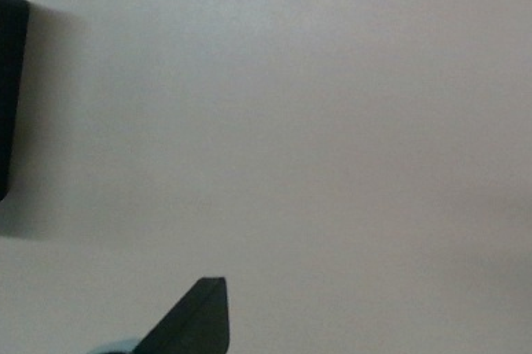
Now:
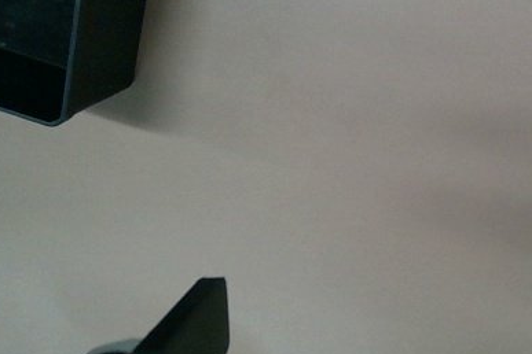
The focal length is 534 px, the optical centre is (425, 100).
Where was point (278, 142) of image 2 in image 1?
[144, 233]
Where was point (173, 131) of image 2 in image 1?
[46, 236]
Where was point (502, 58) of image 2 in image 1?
[328, 134]
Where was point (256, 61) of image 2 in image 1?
[118, 163]
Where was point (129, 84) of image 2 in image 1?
[2, 198]
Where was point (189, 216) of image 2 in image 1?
[64, 315]
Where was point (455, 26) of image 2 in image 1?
[286, 113]
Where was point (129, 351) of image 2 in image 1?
on the gripper
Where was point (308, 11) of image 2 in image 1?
[160, 115]
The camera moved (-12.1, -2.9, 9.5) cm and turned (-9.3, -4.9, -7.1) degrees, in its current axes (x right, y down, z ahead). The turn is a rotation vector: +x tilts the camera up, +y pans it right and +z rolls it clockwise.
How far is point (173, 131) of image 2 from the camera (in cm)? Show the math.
In image 1: (46, 236)
Lens distortion: too large to triangulate
Depth by eye ≈ 52.2 cm
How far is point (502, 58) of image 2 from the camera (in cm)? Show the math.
In image 1: (328, 134)
Lens distortion: small
Without the rotation = (328, 134) rotated by (9.3, 4.9, 7.1) degrees = (376, 38)
Shift in x = 376 - 502 = -126 px
Pixels from centre = 376 - 425 = -49 px
Depth = (focal length * move right - pixels from centre * move ahead) / shift = (534 * (-12.1) - (-49) * 9.5) / (-126) = (-6461.4 - (-465.5)) / (-126) = -5995.9 / (-126) = 47.6 cm
